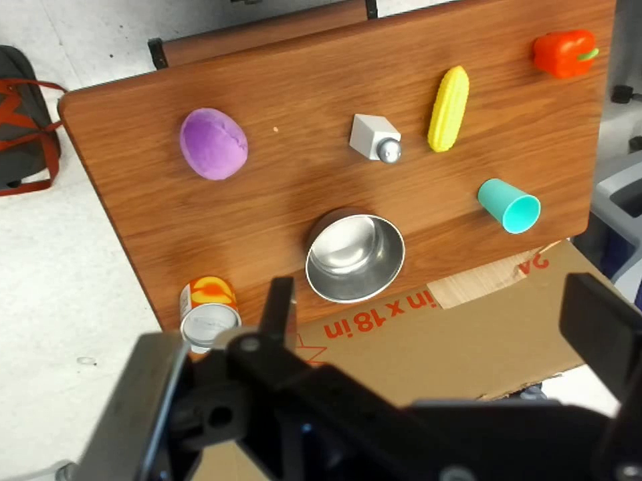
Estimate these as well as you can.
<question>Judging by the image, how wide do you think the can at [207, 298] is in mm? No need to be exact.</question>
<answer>61 mm</answer>
